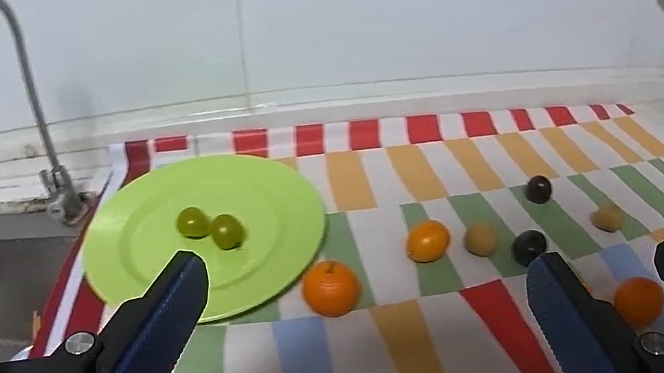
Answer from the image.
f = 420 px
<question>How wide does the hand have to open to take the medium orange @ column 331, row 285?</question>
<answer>I'd estimate 3.9 cm.</answer>
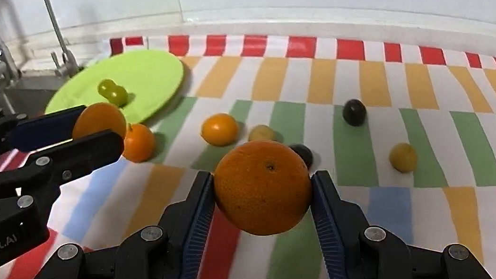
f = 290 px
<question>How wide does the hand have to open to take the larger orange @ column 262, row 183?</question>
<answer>I'd estimate 3.7 cm.</answer>
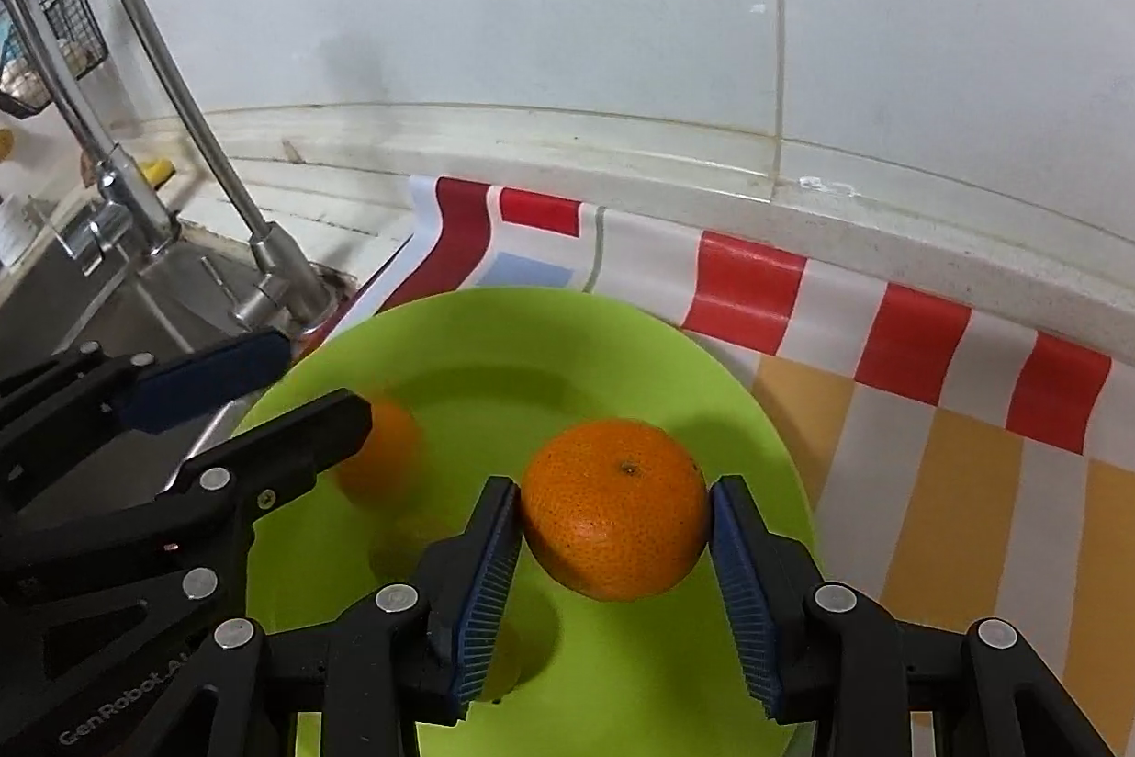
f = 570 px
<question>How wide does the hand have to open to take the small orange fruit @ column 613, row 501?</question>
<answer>I'd estimate 3.7 cm.</answer>
